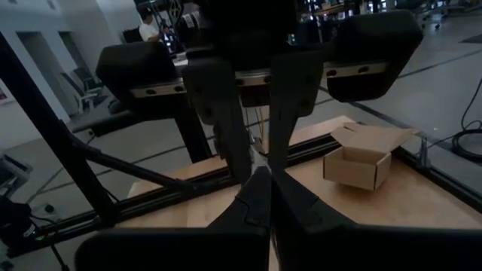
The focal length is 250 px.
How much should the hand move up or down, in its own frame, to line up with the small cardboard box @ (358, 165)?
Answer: down 15.8 centimeters
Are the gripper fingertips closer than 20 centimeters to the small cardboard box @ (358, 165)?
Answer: no
